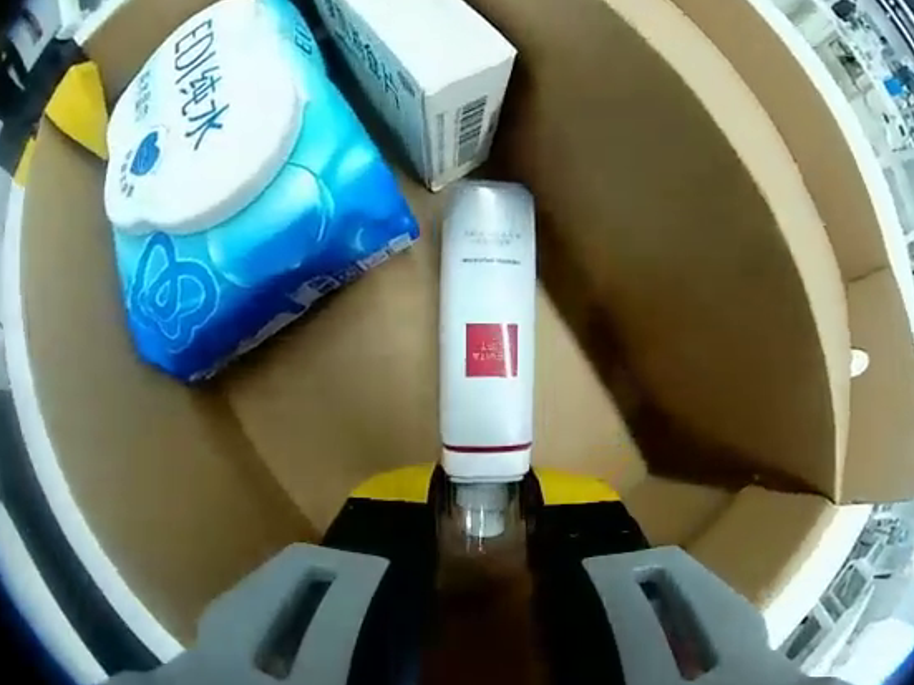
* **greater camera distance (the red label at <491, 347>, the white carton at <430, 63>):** the red label
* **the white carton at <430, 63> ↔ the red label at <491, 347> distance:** 8 cm
